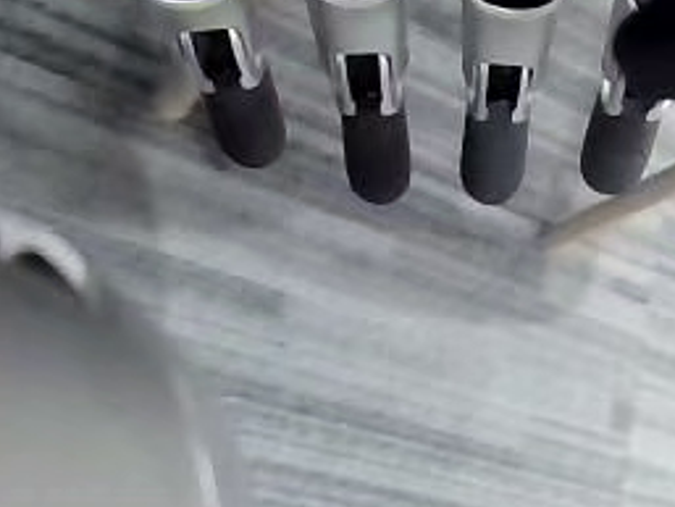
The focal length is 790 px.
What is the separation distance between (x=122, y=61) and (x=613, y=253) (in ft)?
1.421

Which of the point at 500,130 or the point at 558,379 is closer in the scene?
the point at 500,130

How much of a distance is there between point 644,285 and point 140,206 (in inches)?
17.32

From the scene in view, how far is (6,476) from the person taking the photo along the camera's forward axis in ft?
0.371

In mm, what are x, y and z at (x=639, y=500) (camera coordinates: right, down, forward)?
(272, 227, 674)

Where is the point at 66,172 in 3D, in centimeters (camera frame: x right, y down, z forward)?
(-17.7, -5.4, 60.8)

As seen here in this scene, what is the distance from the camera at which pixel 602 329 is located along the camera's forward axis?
69.5 centimetres

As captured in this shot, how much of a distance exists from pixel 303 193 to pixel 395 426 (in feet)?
0.650

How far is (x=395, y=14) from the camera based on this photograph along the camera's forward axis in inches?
6.32

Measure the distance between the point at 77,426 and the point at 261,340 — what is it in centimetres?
49.0

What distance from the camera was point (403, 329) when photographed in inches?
25.45

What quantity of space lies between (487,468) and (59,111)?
412mm

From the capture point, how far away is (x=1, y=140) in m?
0.602

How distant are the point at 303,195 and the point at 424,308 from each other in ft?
0.430

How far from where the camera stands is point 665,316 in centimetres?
71.5

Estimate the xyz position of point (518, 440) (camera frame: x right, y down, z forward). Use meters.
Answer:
(0.152, 0.160, 0.655)

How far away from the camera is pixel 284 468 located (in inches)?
23.73

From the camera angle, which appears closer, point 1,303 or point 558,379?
point 1,303

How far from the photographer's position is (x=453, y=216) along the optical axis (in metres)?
0.676

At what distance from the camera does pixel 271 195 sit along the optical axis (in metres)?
0.641
